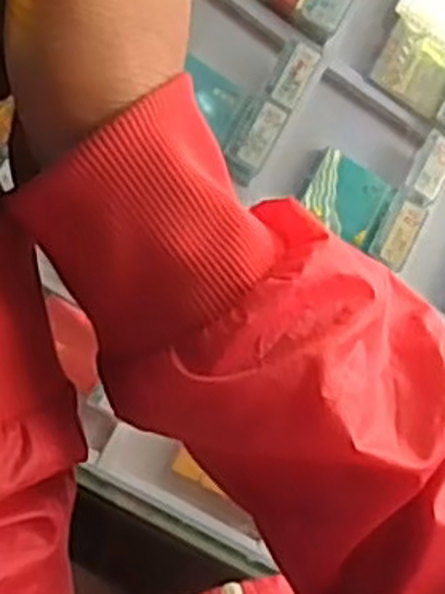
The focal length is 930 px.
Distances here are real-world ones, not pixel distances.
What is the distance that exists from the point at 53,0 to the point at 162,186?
54mm

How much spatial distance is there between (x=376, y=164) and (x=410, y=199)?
0.128 ft

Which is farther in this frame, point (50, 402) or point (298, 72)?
point (298, 72)

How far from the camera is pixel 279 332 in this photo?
256mm

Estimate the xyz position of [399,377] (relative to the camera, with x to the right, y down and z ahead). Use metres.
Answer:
(0.054, 0.024, 0.281)

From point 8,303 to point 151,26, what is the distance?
0.09 meters

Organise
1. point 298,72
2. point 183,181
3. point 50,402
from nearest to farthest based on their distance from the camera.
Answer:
point 183,181, point 50,402, point 298,72

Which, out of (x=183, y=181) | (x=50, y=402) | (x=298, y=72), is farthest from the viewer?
(x=298, y=72)

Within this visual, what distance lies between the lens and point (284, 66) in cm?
72.0

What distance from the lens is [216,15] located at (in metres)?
0.72

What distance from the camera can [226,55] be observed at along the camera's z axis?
0.72 m

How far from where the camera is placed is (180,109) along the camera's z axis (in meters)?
0.25

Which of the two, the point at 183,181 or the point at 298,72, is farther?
the point at 298,72

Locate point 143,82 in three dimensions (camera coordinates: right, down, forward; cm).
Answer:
(-2.1, -5.6, 24.4)

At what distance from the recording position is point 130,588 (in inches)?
46.20

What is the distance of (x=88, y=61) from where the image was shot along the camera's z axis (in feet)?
0.78

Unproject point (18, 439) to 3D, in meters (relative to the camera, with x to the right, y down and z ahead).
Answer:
(-0.057, 0.040, 0.258)

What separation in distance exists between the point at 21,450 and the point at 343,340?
95mm

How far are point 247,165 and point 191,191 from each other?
457mm

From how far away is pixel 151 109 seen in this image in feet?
0.80

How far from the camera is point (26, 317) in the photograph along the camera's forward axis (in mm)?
276

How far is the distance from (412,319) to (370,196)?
0.44 m
